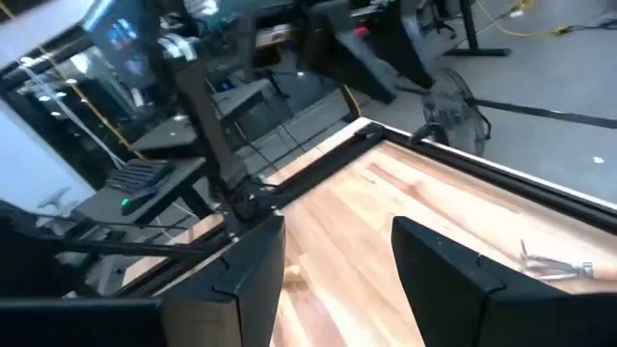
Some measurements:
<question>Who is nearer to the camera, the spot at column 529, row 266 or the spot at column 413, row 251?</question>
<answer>Of the spot at column 529, row 266 and the spot at column 413, row 251, the one in front from the camera's view is the spot at column 413, row 251.</answer>
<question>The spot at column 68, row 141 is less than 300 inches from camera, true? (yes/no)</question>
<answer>yes</answer>
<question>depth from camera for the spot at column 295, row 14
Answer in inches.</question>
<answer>The distance between the camera and the spot at column 295, row 14 comes out to 8.4 inches.</answer>
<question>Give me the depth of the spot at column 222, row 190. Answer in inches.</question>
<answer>The photo places the spot at column 222, row 190 at a depth of 25.4 inches.</answer>
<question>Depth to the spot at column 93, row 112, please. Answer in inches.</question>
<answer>The distance from the camera to the spot at column 93, row 112 is 122.8 inches.</answer>
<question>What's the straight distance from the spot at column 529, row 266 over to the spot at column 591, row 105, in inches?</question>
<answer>The spot at column 529, row 266 and the spot at column 591, row 105 sit about 83.2 inches from each other.</answer>
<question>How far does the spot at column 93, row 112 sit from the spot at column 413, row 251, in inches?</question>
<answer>The vector from the spot at column 413, row 251 to the spot at column 93, row 112 has a length of 151.4 inches.</answer>
